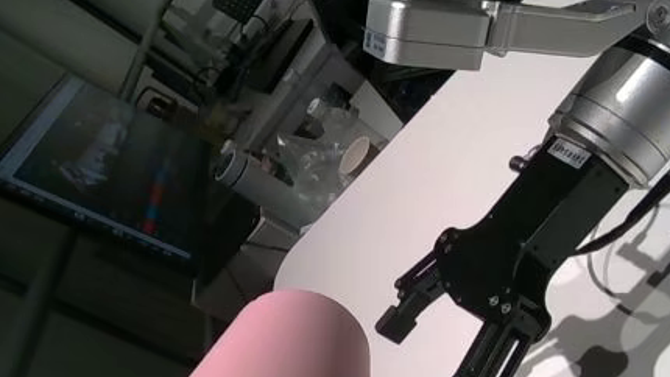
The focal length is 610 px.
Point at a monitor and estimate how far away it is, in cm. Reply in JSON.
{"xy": [105, 183], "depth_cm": 110.3}
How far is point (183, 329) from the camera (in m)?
1.562
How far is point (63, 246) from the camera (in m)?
1.203
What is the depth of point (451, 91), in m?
0.691
